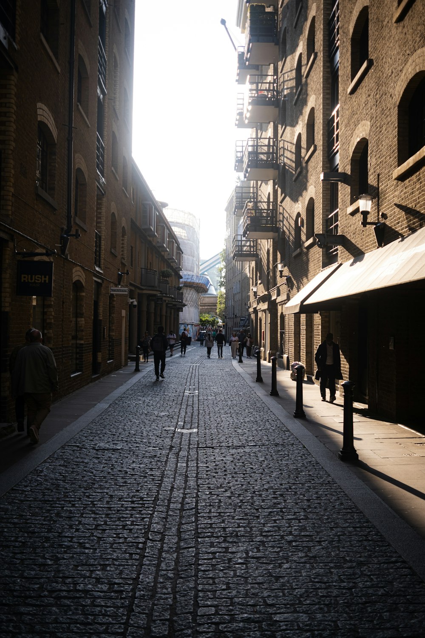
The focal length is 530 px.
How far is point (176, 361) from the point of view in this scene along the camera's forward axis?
27828mm

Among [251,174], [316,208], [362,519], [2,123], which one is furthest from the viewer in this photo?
[251,174]

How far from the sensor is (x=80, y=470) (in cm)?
621

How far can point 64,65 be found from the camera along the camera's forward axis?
1195cm

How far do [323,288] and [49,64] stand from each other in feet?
24.2

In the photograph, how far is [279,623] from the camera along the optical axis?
9.92 ft

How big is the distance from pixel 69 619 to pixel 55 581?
1.56ft

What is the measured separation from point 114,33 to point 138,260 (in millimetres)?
11748

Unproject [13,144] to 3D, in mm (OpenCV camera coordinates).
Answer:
(-3189, -2801, 8555)

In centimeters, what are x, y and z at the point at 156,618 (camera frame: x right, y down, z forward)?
(-32, 173, 307)

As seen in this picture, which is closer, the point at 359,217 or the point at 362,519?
the point at 362,519

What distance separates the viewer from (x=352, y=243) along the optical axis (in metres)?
11.8

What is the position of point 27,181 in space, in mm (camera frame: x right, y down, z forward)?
(-3245, -2411, 9344)

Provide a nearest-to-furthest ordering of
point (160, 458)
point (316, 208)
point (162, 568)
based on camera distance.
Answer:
point (162, 568)
point (160, 458)
point (316, 208)

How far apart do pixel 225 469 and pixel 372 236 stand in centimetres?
600

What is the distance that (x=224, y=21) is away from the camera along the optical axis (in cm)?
3403

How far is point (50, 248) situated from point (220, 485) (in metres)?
7.12

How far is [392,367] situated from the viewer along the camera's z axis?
30.1 ft

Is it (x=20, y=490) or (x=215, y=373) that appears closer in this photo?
(x=20, y=490)

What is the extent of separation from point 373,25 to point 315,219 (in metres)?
6.57

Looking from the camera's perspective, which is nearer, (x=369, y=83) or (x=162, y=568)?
(x=162, y=568)

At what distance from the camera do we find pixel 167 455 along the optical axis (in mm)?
6977

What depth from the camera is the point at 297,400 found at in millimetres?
9930
